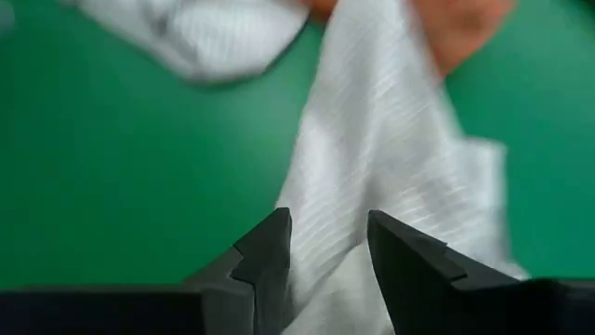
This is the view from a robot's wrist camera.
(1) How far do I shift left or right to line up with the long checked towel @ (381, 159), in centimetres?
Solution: Looks like 4.8 centimetres right.
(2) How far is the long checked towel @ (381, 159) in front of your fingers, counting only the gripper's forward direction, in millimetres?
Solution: Something like 118 millimetres.
